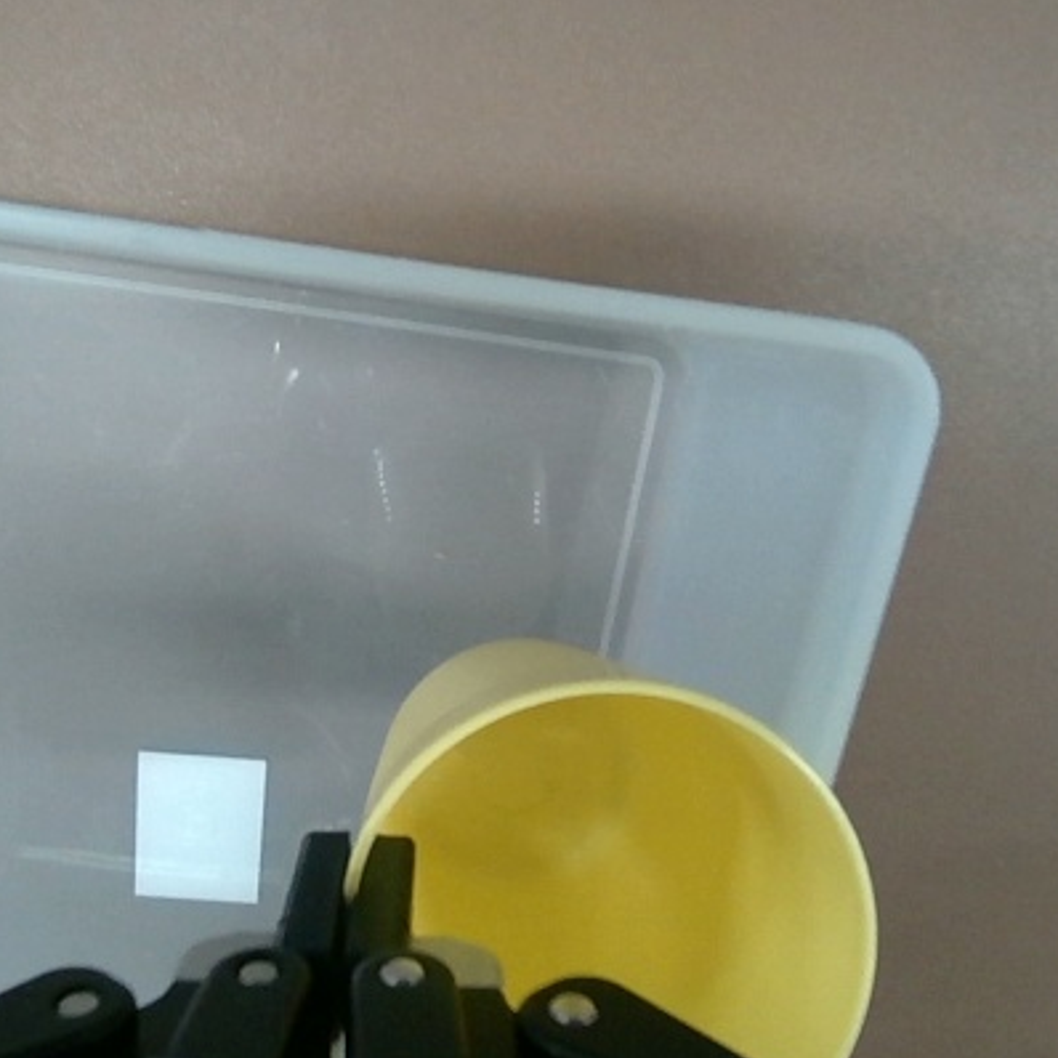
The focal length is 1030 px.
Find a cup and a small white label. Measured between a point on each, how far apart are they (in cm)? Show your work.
Cup: pixel (636, 862), depth ≈ 21.5 cm
Small white label: pixel (203, 822), depth ≈ 29.0 cm
Difference in the image plane ≈ 10.7 cm
Depth difference = 29.0 - 21.5 = 7.5 cm
Straight-line distance = sqrt(difference in the image plane^2 + depth difference^2) = sqrt(10.7^2 + 7.5^2) = 13.1 cm
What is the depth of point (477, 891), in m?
0.222
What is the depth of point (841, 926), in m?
0.158
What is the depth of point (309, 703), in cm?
28.1
